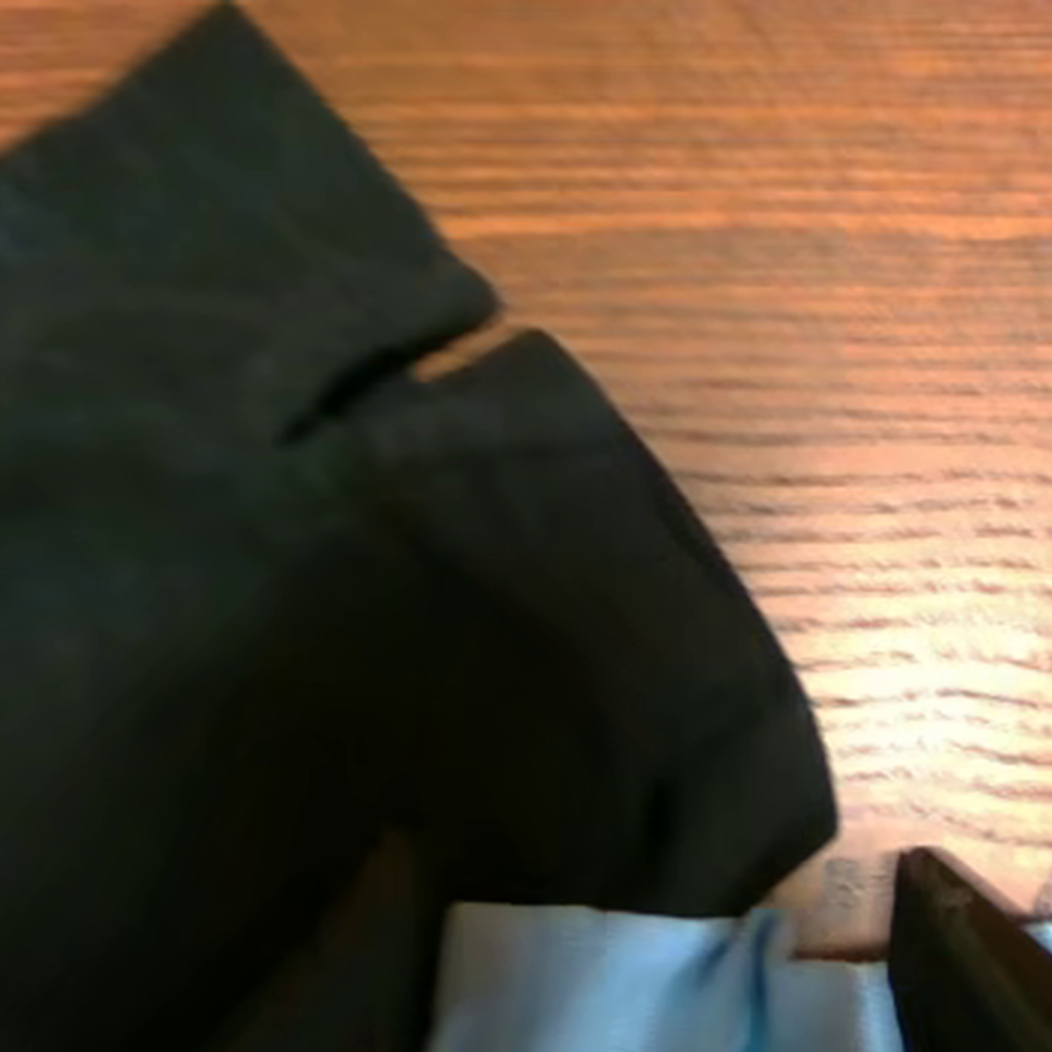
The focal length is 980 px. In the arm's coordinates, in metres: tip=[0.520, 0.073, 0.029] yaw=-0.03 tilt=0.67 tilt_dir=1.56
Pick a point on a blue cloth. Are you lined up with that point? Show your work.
Blue cloth: at (584, 990)
Where the gripper would land, going straight down: (652, 859)
Error right in the picture ~ -0.008 m
Error up in the picture ~ -0.015 m
Picture right, in the arm's axes = (cos(yaw), sin(yaw)) = (cos(-0.03), sin(-0.03)) = (1.000, -0.030)
Picture up, in the arm's axes = (-sin(yaw), cos(yaw)) = (0.030, 1.000)
Move = error right * picture right + error up * picture up = -0.008 * (1.000, -0.030) + (-0.015) * (0.030, 1.000) = (-0.008, -0.015) m
New position = tip + move = (0.520, 0.073) + (-0.008, -0.015) = (0.512, 0.058) m
Distance to move = sqrt((-0.008)**2 + (-0.015)**2) = 0.017 m
Lined up (within 0.02 m)? 0.017 < 0.02, so yes
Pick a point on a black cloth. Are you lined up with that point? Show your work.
Black cloth: at (225, 638)
Where the gripper would land, going straight down: (652, 859)
Error right in the picture ~ -0.054 m
Error up in the picture ~ 0.025 m
Picture right, in the arm's axes = (cos(yaw), sin(yaw)) = (cos(-0.03), sin(-0.03)) = (1.000, -0.030)
Picture up, in the arm's axes = (-sin(yaw), cos(yaw)) = (0.030, 1.000)
Move = error right * picture right + error up * picture up = -0.054 * (1.000, -0.030) + 0.025 * (0.030, 1.000) = (-0.053, 0.027) m
New position = tip + move = (0.520, 0.073) + (-0.053, 0.027) = (0.467, 0.100) m
Distance to move = sqrt((-0.053)**2 + 0.027**2) = 0.059 m
Lined up (within 0.02 m)? 0.059 >= 0.02, so no
